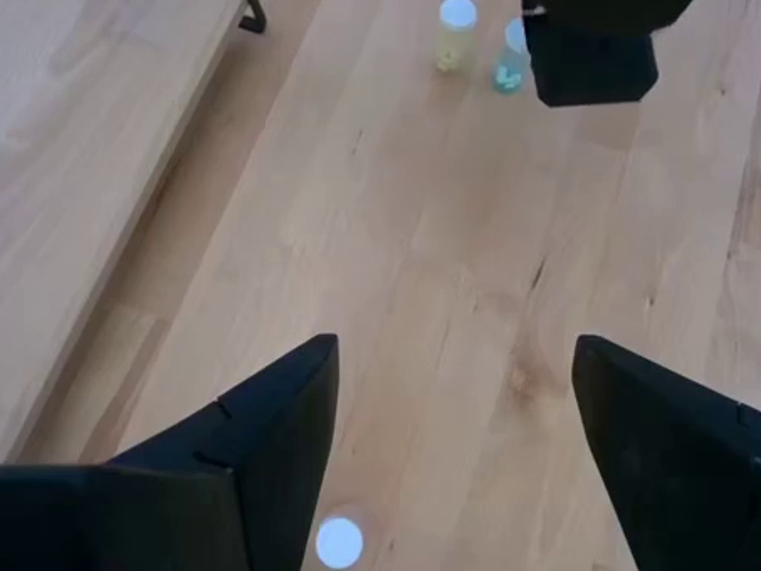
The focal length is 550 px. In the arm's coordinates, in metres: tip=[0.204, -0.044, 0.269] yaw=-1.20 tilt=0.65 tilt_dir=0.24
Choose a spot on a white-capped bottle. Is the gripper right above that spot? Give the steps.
White-capped bottle: at (341, 543)
Spot straight below the gripper: (381, 419)
Gap right in the picture ≈ -0.025 m
Gap up in the picture ≈ -0.069 m
Picture right, in the arm's axes = (cos(yaw), sin(yaw)) = (cos(-1.20), sin(-1.20)) = (0.362, -0.932)
Picture up, in the arm's axes = (-sin(yaw), cos(yaw)) = (0.932, 0.362)
Move = gap right × picture right + gap up × picture up = -0.025 × (0.362, -0.932) + (-0.069) × (0.932, 0.362) = (-0.073, -0.002) m
New position = tip + move = (0.204, -0.044) + (-0.073, -0.002) = (0.131, -0.046) m
Distance to move = √((-0.073)² + (-0.002)²) = 0.073 m
Lined up (within 0.02 m)? 0.073 ≥ 0.02, so no
